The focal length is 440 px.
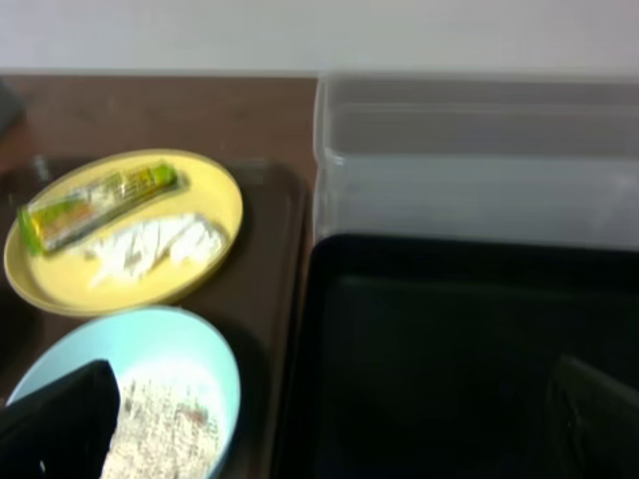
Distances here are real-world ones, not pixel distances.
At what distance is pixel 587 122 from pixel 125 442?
1.383 ft

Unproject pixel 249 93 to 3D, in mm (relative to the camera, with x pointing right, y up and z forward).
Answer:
(-89, 185, 550)

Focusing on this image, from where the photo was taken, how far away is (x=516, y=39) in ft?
1.737

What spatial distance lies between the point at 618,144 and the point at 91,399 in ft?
1.454

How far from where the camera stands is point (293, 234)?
365 mm

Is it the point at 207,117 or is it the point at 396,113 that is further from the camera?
the point at 207,117

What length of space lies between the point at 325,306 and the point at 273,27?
39.1cm

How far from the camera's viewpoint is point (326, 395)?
0.270m

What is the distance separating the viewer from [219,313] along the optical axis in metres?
0.313

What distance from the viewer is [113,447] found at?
0.799 ft

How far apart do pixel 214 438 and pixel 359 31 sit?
0.484m

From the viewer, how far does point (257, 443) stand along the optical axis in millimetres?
248

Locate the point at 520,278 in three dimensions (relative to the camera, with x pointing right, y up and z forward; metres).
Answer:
(0.149, -0.029, 0.321)

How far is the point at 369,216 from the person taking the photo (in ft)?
1.050

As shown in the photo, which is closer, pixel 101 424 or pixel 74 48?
pixel 101 424

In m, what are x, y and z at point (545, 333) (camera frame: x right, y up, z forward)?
(0.155, -0.064, 0.295)

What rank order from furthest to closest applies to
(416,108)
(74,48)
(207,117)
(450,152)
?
(74,48)
(207,117)
(450,152)
(416,108)

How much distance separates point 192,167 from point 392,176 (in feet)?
0.688

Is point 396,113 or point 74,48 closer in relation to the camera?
point 396,113

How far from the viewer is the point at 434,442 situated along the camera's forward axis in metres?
0.248

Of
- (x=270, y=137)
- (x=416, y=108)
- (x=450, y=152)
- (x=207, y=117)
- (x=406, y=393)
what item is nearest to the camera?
(x=406, y=393)

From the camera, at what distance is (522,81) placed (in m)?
0.349

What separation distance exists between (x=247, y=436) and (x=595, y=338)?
237 millimetres
